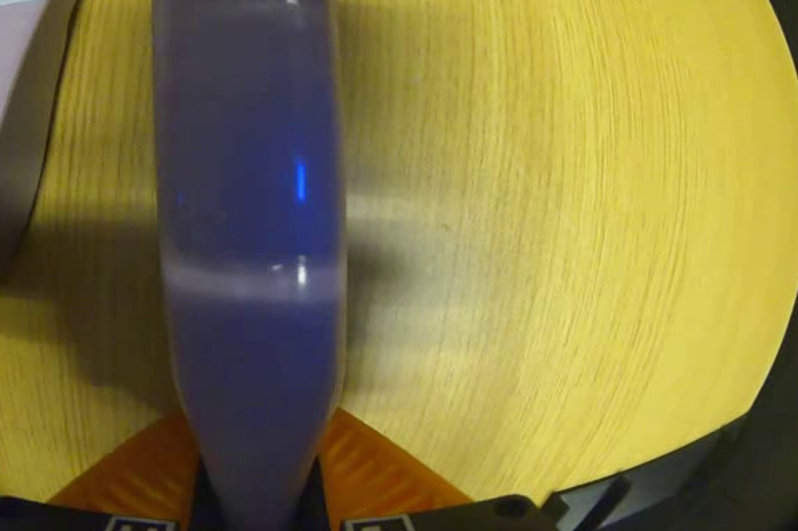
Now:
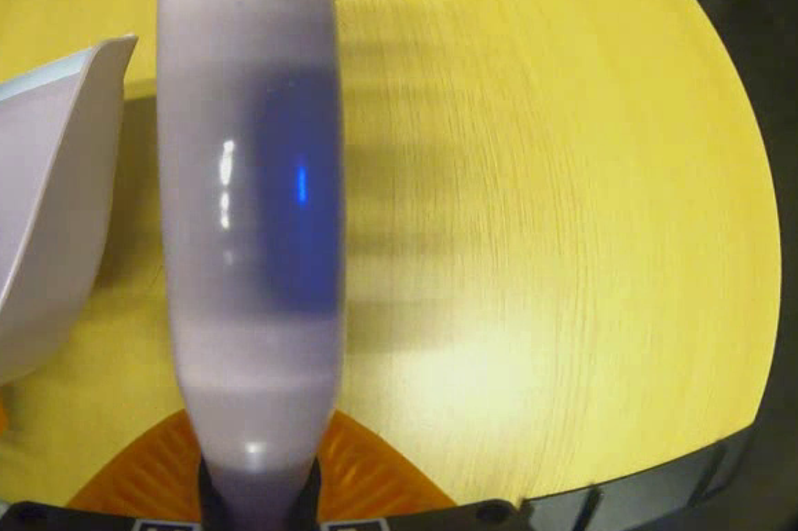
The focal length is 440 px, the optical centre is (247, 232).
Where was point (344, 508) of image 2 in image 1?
on the gripper
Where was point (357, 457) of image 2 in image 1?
on the gripper
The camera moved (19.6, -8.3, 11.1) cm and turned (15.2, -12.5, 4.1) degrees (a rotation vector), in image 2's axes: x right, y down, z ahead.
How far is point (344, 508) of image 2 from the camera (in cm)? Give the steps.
In image 1: it moves with the camera, so can't triangulate
Estimated depth ≈ 7.9 cm
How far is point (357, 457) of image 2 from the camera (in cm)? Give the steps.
In image 1: it moves with the camera, so can't triangulate
Estimated depth ≈ 10.0 cm
